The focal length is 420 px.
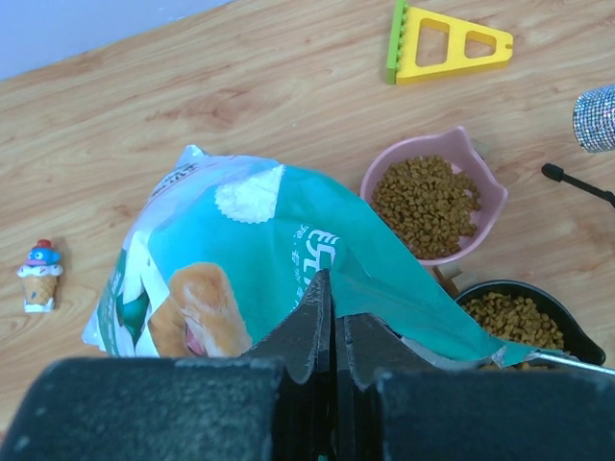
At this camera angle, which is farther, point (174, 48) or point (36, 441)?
point (174, 48)

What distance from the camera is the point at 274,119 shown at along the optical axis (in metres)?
0.492

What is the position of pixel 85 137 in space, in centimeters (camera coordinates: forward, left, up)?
(53.6, 27.7, 11.6)

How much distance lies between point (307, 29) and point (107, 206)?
12.76 inches

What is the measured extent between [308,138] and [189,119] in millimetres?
152

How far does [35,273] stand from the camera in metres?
0.463

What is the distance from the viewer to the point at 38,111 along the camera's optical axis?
0.560 m

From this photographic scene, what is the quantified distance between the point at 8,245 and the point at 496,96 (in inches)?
23.43

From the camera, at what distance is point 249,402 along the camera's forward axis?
0.106 ft

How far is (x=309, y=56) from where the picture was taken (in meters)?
0.505

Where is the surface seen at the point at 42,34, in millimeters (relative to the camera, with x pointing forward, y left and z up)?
(536, 327, 244)

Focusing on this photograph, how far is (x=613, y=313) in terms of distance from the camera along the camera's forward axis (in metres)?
0.371

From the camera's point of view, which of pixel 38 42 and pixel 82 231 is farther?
pixel 38 42

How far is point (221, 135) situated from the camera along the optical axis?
1.642 ft

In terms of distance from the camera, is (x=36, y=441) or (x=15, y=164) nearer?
(x=36, y=441)

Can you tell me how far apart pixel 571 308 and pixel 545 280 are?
0.035 m

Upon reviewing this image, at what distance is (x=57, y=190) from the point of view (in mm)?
524

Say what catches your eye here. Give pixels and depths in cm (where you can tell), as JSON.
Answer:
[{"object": "teal pet food bag", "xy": [250, 249]}, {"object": "pink bowl", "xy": [497, 200], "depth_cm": 36.0}, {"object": "black bowl", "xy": [583, 340], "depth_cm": 32.0}]
